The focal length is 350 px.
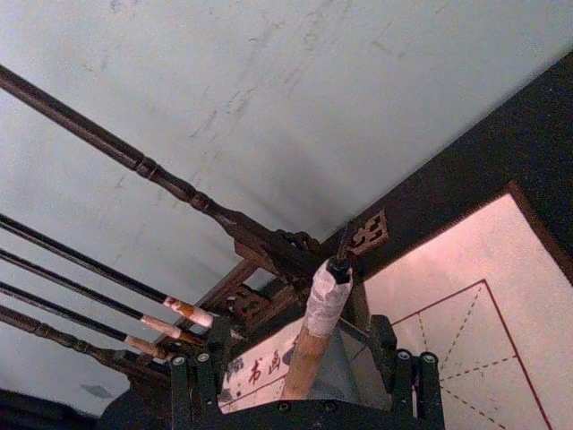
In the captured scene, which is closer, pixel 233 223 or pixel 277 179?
pixel 233 223

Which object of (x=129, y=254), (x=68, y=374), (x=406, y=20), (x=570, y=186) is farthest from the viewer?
(x=68, y=374)

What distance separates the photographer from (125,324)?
1.914 feet

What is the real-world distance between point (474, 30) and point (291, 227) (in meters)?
0.252

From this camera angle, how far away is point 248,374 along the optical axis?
15.26 inches

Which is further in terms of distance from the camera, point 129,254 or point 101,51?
point 129,254

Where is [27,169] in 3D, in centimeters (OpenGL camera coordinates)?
(-27.9, 4.9, -37.9)

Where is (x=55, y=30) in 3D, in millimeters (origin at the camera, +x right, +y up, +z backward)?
(-184, 149, -282)

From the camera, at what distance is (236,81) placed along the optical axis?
30.1 cm

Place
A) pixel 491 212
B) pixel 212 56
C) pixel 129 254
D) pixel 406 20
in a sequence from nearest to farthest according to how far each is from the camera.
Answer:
1. pixel 491 212
2. pixel 406 20
3. pixel 212 56
4. pixel 129 254

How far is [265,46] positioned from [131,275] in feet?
1.198

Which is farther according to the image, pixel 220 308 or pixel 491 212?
pixel 220 308

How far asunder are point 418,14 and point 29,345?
806mm

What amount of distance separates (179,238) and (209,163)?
125 mm

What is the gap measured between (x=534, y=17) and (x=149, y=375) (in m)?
0.481

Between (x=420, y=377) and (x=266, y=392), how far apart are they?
0.254m

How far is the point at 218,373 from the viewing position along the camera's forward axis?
13.7cm

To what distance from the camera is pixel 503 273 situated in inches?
8.39

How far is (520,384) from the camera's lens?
177 millimetres

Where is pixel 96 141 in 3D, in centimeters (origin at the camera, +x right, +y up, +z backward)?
(-11.4, 4.5, -21.3)

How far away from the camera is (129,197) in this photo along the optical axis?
0.396 metres

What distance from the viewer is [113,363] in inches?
14.75

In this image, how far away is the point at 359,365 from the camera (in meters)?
0.220
